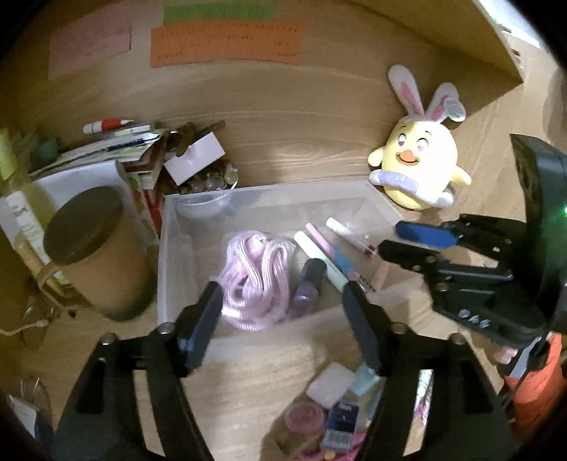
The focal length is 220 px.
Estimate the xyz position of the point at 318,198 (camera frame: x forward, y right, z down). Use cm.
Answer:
(28.0, 4.6, -4.1)

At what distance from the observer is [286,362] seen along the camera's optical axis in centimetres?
17.7

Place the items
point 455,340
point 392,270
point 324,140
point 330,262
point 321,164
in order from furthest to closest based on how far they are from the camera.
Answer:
1. point 321,164
2. point 324,140
3. point 392,270
4. point 330,262
5. point 455,340

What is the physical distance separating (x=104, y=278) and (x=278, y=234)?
215mm

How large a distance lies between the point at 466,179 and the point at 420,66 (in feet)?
0.850

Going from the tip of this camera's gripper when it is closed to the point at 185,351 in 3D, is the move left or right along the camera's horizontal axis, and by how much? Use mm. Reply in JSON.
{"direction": "left", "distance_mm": 36}

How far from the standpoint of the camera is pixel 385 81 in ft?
1.009

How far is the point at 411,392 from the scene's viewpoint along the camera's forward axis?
42 mm

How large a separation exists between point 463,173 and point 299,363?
0.371 meters

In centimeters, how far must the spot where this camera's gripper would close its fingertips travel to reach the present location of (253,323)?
7.8

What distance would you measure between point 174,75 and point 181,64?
1.8 centimetres

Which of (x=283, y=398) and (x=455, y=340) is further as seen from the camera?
(x=283, y=398)

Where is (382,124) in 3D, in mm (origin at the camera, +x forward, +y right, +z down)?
(378, 204, -216)

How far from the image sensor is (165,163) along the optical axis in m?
0.228

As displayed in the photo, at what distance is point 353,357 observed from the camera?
18.4 cm

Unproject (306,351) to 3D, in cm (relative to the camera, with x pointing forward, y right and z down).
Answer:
(18.8, 2.2, 11.8)

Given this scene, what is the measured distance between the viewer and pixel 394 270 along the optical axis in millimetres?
272

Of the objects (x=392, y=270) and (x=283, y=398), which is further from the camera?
(x=392, y=270)

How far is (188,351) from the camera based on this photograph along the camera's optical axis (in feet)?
0.215

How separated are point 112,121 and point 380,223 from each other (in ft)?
1.306

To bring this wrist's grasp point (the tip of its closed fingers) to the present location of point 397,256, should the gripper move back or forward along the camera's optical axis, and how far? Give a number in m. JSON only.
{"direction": "forward", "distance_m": 0.020}

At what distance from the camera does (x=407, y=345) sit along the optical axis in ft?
0.200

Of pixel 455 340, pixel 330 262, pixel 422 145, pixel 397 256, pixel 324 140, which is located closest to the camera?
pixel 455 340

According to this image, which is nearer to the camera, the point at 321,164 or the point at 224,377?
the point at 224,377

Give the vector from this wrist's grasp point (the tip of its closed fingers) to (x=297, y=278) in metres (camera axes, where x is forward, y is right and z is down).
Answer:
(0.117, 0.017, 0.021)

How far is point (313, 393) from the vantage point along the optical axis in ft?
0.444

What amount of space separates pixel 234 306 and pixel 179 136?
0.704 ft
